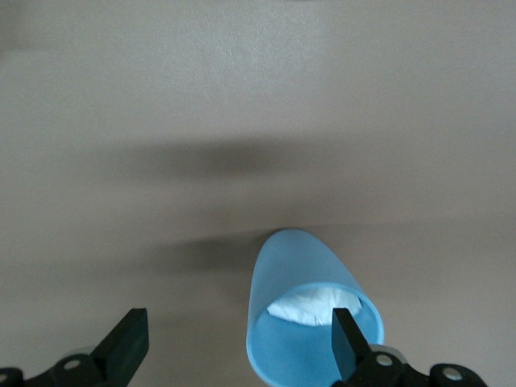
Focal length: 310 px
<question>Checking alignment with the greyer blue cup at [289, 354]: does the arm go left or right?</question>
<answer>Right</answer>
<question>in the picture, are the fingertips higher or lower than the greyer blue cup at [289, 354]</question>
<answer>Higher</answer>
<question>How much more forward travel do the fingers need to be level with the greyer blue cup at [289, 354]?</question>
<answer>4.8 cm</answer>
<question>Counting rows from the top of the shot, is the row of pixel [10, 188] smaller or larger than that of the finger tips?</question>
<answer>Smaller</answer>
